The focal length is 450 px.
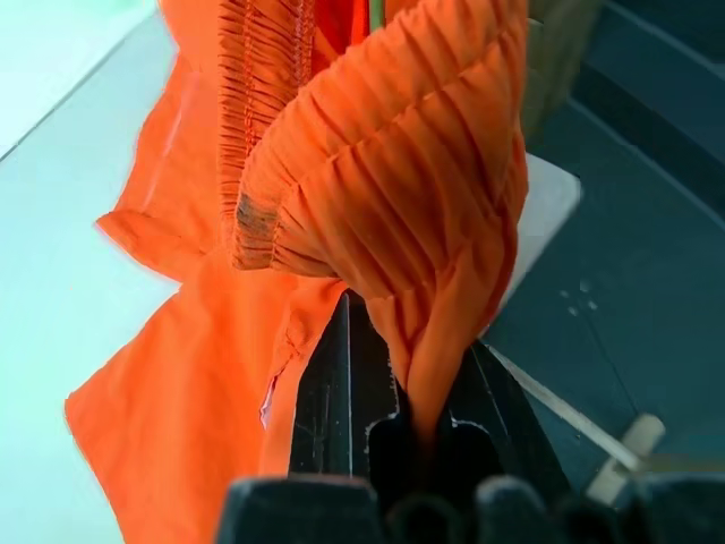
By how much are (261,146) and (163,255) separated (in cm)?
23.1

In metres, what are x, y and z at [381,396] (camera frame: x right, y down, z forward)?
(0.003, 0.017, 0.060)

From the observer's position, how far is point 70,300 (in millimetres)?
304

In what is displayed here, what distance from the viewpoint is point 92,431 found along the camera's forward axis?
0.220m

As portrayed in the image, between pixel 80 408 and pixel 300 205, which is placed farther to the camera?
pixel 80 408

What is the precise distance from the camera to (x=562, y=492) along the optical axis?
0.188ft

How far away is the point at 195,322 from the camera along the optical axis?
0.227 meters

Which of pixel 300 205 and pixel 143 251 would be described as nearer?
pixel 300 205

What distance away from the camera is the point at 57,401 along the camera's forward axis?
273mm

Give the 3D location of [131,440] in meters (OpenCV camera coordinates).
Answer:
(-0.108, 0.083, 0.214)

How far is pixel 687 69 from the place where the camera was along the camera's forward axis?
0.903 m

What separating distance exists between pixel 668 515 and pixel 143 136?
13.55 inches

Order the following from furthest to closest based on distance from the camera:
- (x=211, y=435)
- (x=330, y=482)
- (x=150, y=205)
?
(x=150, y=205), (x=211, y=435), (x=330, y=482)

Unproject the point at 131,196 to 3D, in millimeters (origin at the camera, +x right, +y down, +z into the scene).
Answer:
(-149, -46, 296)

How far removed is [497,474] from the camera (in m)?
0.057

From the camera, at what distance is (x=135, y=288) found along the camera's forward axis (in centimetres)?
30.2

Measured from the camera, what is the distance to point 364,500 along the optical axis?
4.7 centimetres

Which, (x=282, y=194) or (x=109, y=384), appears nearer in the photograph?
(x=282, y=194)

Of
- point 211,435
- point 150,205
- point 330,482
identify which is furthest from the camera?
point 150,205

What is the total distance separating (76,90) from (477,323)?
45.6 centimetres
